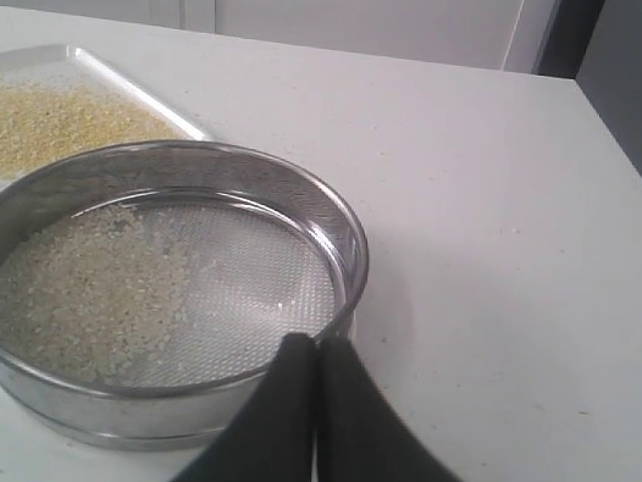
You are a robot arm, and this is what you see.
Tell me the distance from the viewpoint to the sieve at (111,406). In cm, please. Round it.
26 centimetres
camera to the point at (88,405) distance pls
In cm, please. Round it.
26 centimetres
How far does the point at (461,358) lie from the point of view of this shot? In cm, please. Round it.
35 centimetres
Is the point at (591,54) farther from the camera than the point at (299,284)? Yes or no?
yes
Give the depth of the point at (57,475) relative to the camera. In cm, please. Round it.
27 centimetres
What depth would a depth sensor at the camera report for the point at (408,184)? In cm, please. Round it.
48 centimetres
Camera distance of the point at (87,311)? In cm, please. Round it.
34 centimetres
